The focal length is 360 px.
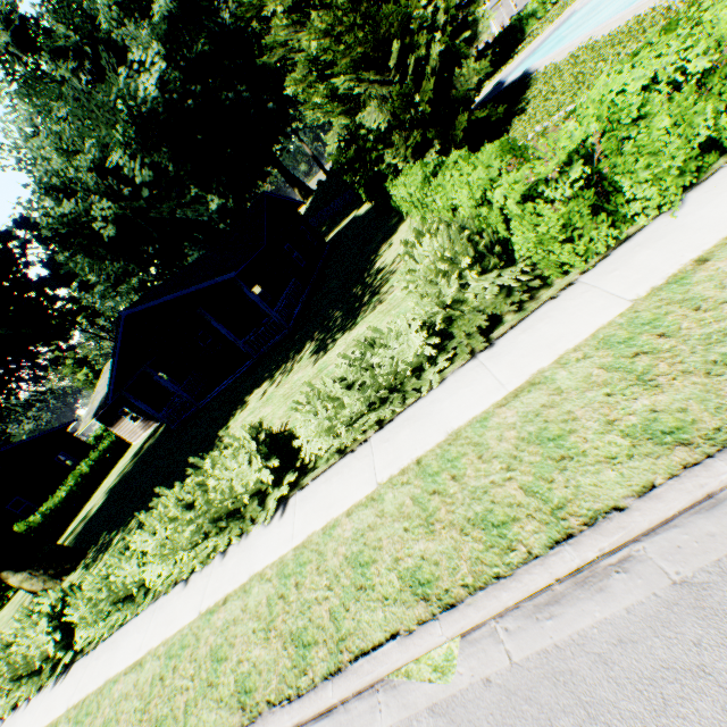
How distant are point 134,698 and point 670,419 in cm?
838

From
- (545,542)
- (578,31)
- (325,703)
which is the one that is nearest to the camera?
(545,542)

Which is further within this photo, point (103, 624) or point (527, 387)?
point (103, 624)

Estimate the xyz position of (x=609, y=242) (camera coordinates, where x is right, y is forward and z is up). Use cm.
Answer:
(342, 505, 168)

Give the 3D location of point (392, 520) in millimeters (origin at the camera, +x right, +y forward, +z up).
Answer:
(365, 4578, -1981)

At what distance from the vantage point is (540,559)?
123 inches

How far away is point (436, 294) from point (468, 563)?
439cm

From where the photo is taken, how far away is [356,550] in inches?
183

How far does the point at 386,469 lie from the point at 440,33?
36112 millimetres

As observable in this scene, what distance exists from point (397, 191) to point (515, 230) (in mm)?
8819

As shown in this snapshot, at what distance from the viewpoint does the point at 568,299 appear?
202 inches

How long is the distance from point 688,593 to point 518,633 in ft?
4.09

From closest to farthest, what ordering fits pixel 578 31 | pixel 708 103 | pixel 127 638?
pixel 708 103, pixel 127 638, pixel 578 31

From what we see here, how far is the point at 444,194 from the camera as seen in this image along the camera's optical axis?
8.23 m

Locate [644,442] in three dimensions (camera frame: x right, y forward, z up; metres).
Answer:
(2.45, 3.17, -0.69)

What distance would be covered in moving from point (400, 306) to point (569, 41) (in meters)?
29.9

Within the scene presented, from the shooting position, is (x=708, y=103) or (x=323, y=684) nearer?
(x=323, y=684)

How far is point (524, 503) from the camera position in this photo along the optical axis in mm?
3547

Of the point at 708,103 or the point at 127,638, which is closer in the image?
the point at 708,103

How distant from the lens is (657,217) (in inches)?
198

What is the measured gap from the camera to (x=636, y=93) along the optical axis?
14.1 ft

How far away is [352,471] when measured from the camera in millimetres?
5898

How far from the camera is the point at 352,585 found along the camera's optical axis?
4.31m
